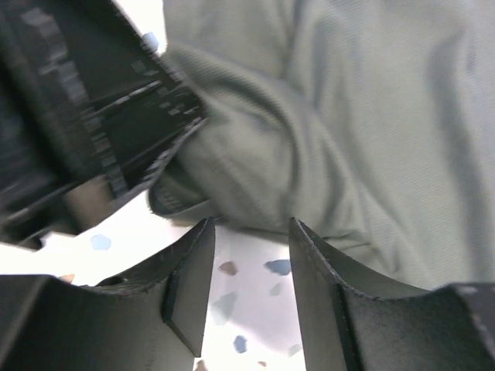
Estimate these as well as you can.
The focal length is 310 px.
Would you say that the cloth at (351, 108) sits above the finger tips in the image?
Yes
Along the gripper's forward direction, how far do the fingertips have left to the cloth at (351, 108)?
Roughly 6.2 cm
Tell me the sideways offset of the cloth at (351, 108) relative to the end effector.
Right by 5.6 cm
